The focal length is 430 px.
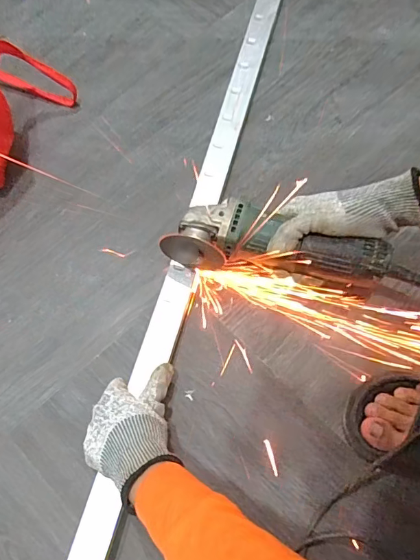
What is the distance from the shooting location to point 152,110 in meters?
0.727

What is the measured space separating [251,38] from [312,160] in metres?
0.236

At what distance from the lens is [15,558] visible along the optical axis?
443 millimetres

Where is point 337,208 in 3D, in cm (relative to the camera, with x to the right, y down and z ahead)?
(13.2, -7.1, 51.4)

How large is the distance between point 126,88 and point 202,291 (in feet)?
1.246

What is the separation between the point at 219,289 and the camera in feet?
1.958

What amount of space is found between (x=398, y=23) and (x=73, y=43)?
1.775 ft

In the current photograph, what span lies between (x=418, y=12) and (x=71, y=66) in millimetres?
583

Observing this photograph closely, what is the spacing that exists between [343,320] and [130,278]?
28.9cm

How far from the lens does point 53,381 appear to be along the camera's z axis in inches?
20.89

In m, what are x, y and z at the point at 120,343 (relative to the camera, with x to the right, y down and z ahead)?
(-0.122, 0.089, 0.560)

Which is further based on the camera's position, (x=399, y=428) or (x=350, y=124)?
(x=350, y=124)

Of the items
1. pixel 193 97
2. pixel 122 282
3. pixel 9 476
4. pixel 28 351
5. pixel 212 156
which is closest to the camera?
pixel 9 476

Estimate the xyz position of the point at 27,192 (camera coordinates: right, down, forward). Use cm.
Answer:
(-27.8, -12.6, 64.3)

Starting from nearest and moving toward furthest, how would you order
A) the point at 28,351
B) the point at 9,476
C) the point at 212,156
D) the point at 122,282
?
the point at 9,476, the point at 28,351, the point at 122,282, the point at 212,156

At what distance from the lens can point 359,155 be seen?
0.730 meters

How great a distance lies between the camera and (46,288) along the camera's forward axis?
58.1 cm

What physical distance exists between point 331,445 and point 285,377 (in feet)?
0.323

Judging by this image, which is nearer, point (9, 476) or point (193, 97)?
point (9, 476)

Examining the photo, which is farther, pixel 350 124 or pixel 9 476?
pixel 350 124

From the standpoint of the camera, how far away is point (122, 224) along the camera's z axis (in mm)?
636

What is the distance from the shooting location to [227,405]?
546mm

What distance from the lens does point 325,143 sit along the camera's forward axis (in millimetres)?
736
